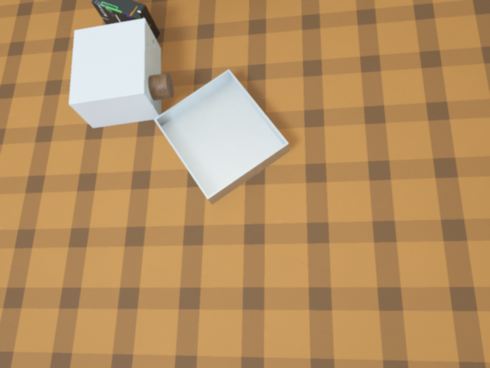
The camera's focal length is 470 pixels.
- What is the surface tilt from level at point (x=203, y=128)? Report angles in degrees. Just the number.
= 0
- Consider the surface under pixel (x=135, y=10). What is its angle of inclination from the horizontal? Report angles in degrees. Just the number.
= 1
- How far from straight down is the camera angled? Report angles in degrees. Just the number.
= 22
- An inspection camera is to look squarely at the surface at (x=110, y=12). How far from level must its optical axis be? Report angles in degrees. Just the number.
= 1
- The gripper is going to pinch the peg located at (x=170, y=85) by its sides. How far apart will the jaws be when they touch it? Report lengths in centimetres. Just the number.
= 2.4
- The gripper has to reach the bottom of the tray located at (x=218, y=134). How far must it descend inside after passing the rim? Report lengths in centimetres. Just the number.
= 1.5
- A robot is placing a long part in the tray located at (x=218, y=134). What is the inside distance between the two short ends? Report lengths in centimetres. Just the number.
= 9.7
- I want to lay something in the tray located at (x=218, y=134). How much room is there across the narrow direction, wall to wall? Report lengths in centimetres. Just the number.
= 8.4
